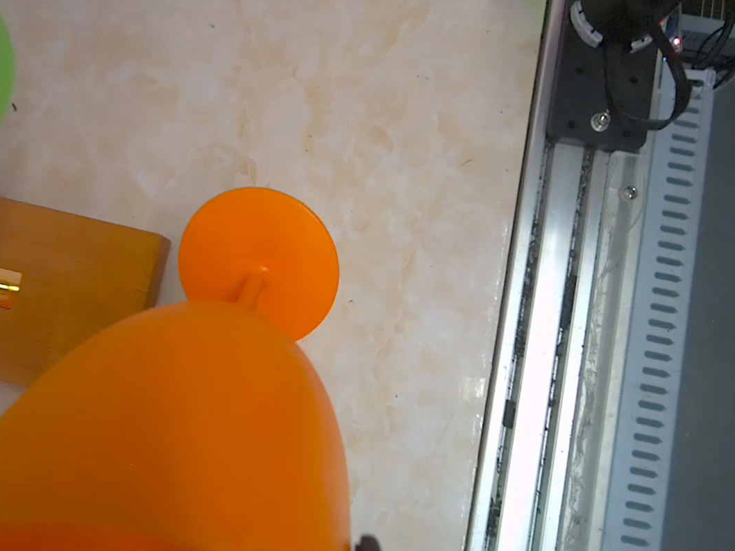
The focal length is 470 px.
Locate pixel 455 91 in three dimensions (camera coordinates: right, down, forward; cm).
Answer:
(6.7, -13.3, 37.3)

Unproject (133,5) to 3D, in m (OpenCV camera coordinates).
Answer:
(-0.191, -0.204, 0.379)

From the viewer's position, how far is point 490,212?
360 millimetres

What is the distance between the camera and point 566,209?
1.185ft

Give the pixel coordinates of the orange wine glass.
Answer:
(144,458)

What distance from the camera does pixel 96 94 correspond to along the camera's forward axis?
1.206 feet

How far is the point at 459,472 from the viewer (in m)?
0.332

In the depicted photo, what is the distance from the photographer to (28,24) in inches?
14.78

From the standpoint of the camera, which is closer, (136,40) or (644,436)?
(644,436)

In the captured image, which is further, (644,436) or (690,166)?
(690,166)

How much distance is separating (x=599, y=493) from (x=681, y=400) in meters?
0.086

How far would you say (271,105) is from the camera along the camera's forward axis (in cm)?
36.9

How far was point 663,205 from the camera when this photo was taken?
0.360 meters

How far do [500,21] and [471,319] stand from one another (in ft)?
0.729

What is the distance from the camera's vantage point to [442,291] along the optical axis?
1.149 feet

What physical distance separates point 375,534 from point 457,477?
0.227 ft

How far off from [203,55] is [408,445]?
325mm
